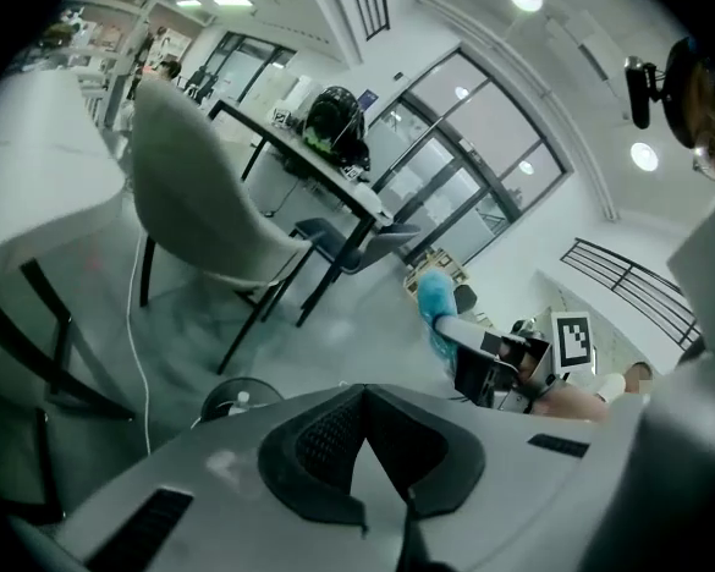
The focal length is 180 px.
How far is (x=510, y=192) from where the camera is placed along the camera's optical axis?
2995mm

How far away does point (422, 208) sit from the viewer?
3549mm

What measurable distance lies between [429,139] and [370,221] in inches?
145.20

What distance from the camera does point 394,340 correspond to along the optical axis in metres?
1.634

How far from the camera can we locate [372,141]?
3.162 m

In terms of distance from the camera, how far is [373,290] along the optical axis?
6.714 ft

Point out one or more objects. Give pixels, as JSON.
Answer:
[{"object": "bin", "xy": [237, 397]}]

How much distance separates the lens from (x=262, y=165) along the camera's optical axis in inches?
93.08

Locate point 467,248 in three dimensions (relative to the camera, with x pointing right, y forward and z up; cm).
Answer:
(240.8, 367.7, 84.0)

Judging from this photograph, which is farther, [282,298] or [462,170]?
[462,170]

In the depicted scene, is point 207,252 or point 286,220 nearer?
point 207,252

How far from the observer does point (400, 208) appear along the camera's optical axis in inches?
143.22

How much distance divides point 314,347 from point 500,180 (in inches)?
177.85

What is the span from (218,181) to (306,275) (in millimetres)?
1236

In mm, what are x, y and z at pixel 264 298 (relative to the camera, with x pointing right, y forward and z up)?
(-249, 466, -33)

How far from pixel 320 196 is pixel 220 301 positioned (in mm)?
2800

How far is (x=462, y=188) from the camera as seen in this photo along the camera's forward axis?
3226 mm

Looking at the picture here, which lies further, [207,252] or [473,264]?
[473,264]
